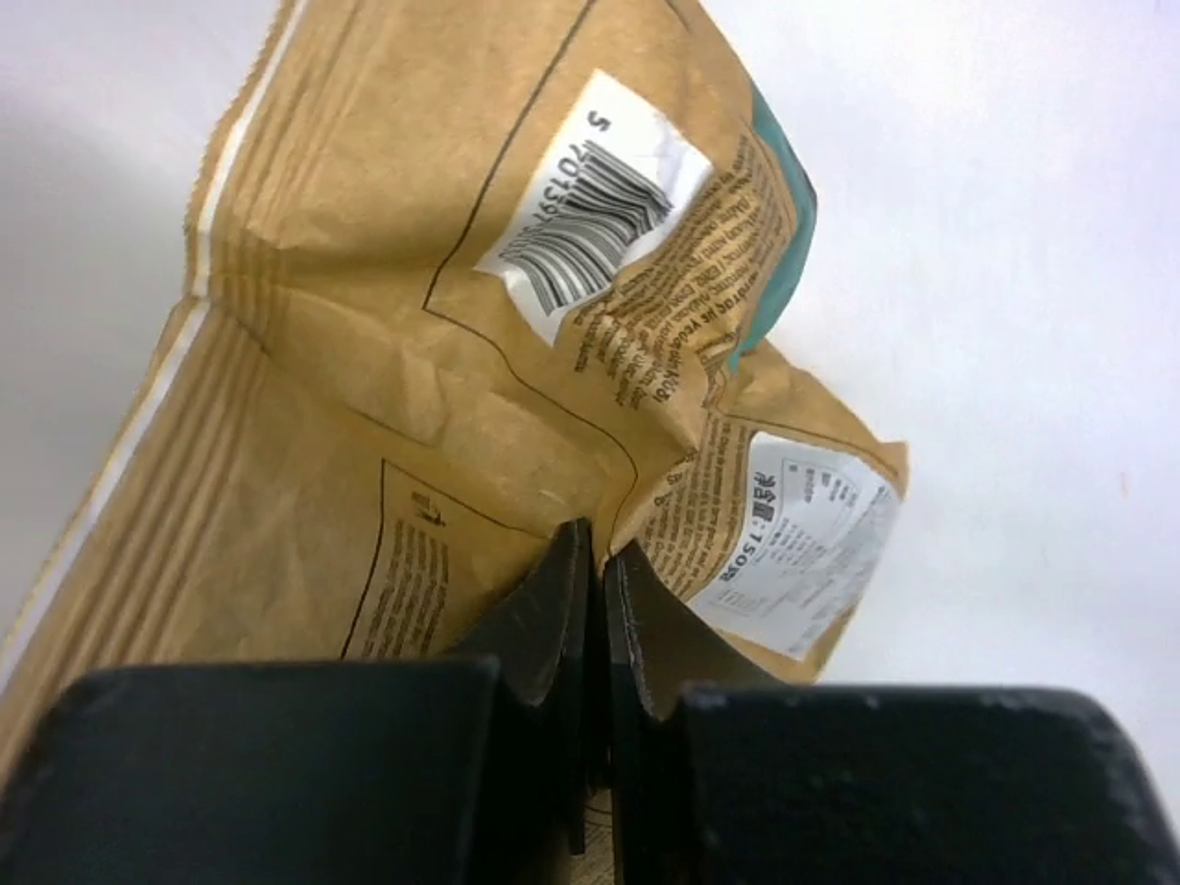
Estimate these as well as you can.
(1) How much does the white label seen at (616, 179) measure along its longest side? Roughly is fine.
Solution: 0.04 m.
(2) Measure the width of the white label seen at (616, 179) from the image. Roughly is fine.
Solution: 0.02 m.
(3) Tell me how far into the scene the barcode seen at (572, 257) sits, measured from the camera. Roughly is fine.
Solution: 0.11 m.
